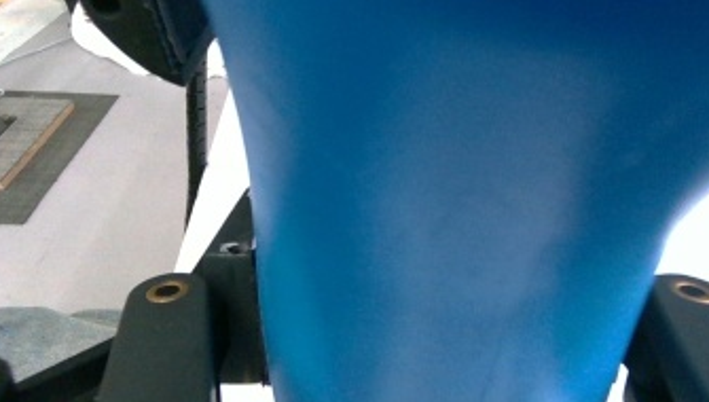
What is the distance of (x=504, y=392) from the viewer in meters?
0.07

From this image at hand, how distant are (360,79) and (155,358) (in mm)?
45

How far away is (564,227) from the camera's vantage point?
0.05 metres

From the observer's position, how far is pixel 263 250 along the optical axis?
0.221 ft

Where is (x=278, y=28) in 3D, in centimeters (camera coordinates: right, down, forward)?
(-0.7, -1.7, 4.4)

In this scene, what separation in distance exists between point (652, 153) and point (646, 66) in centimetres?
1.1

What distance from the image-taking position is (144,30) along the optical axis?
0.08 metres

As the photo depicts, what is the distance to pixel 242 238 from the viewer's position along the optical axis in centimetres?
9.0

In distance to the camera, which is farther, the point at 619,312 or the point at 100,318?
the point at 100,318

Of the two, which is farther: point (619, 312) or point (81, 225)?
point (81, 225)

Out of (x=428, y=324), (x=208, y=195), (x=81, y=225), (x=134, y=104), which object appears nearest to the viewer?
(x=428, y=324)

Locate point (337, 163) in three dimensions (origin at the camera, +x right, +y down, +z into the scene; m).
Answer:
(-0.002, -0.004, 0.050)

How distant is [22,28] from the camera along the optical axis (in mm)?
1782

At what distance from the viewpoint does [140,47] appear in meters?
0.08

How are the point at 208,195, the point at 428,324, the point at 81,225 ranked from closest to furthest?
the point at 428,324, the point at 208,195, the point at 81,225

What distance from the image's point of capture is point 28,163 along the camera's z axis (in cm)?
123.4

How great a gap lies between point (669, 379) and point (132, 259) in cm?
111.2

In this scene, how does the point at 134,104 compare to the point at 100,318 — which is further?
the point at 134,104

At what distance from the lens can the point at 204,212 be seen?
258mm

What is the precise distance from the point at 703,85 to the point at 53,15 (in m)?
2.38

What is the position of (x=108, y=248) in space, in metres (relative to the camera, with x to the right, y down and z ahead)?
(-0.557, 0.108, 1.044)

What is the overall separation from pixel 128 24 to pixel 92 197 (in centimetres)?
124.6
